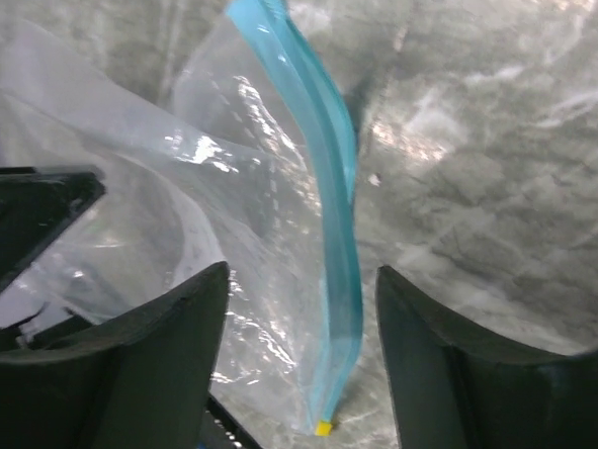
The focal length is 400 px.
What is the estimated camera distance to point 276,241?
0.225m

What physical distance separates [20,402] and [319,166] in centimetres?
15.0

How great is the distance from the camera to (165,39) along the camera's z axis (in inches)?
9.25

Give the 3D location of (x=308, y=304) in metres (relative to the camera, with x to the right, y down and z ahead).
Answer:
(0.005, 0.046, 0.226)

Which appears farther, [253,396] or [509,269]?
[253,396]

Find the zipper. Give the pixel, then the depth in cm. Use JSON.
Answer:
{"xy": [334, 184], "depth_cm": 18.2}

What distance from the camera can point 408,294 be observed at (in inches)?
4.22

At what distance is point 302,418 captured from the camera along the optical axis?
0.866ft

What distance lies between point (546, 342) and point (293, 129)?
0.455ft

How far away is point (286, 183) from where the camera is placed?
0.204 m

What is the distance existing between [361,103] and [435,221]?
58 millimetres

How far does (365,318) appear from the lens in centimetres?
20.2

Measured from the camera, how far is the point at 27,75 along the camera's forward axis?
0.387m

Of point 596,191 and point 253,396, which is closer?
point 596,191

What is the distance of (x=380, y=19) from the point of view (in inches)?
5.81

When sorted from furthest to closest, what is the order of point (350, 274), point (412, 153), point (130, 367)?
point (350, 274) > point (412, 153) > point (130, 367)

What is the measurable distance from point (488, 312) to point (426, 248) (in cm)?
3.5

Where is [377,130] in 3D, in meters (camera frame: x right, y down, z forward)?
(0.033, -0.039, 0.163)
